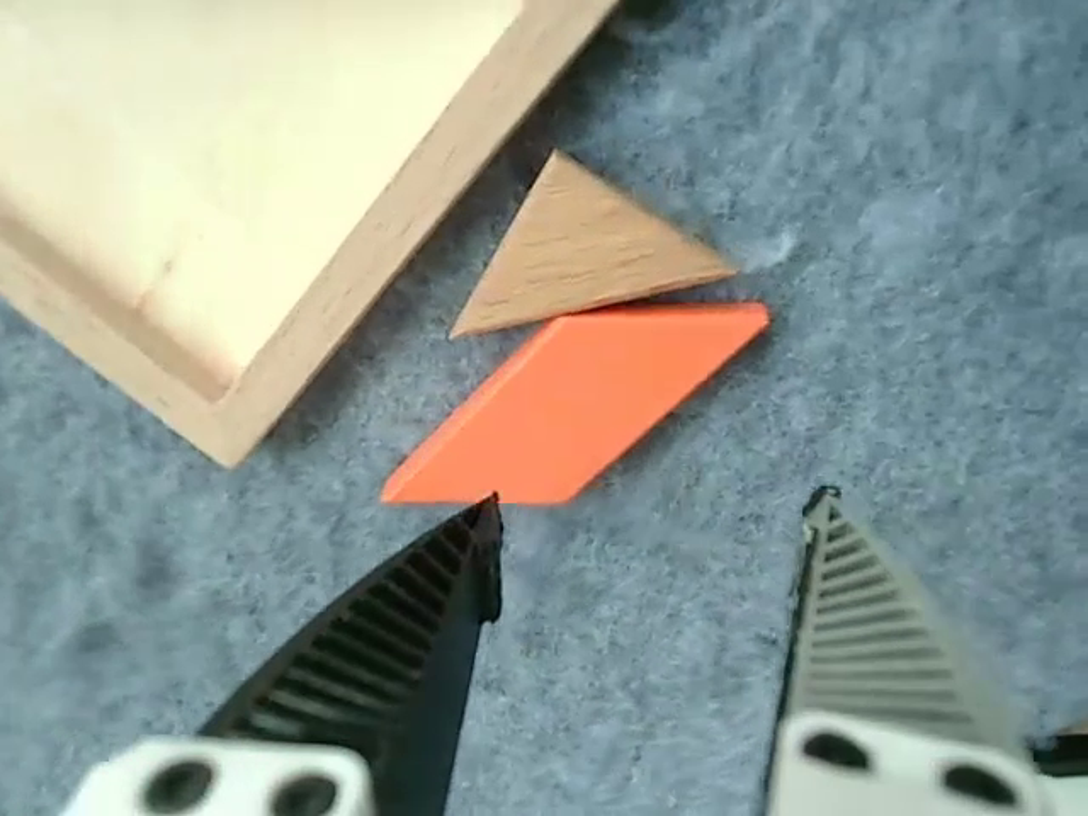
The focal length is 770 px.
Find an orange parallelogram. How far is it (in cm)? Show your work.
Position in the image: (599, 374)
Edge pixels: (524, 347), (618, 454)
Span in the image = √((618 - 524)² + (454 - 347)²) = 142 px
Physical span ≈ 2.5 cm
Depth = focal length · physical span / span in the image = 770 · 2.5 / 142 = 13.6 cm
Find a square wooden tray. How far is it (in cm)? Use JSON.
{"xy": [225, 170], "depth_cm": 12.7}
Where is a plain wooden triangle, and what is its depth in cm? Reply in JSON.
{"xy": [580, 250], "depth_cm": 12.0}
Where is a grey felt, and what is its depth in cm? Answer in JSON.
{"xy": [881, 153], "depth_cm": 12.1}
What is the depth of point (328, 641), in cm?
9.4
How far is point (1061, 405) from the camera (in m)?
0.135
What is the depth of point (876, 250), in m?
0.127
